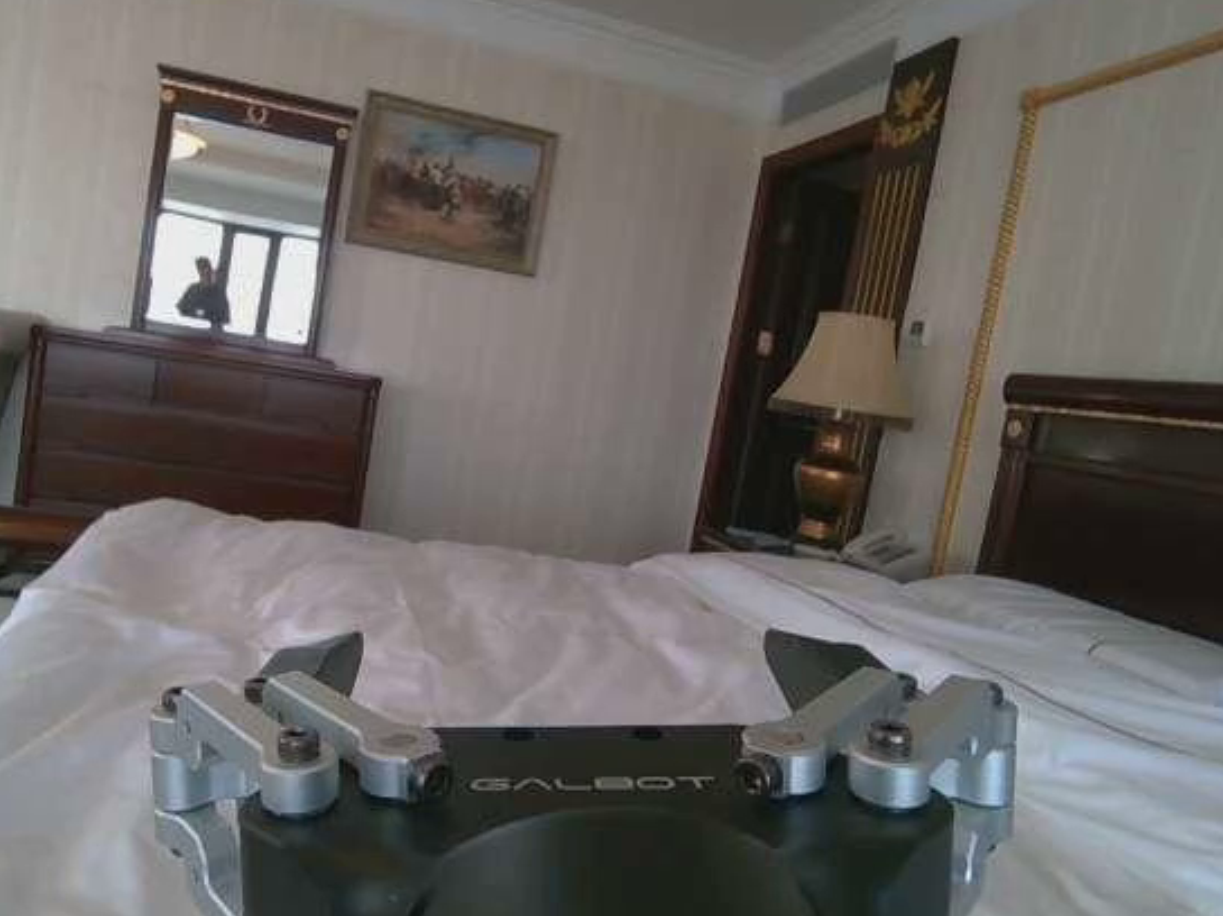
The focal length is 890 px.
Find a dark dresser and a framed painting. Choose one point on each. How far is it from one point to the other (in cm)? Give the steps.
Dark dresser: at (196, 425), depth ≈ 302.4 cm
Framed painting: at (452, 180), depth ≈ 359.5 cm
Gap across the image ≈ 130.8 cm
Depth gap = 359.5 − 302.4 = 57.1 cm
Straight-line distance = √(gap across the image² + depth gap²) = √(130.8² + 57.1²) = 142.7 cm
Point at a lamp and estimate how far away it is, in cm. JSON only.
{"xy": [840, 420], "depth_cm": 273.5}
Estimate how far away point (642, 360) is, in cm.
390.2
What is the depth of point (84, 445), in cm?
294.2
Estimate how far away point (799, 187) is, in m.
3.79
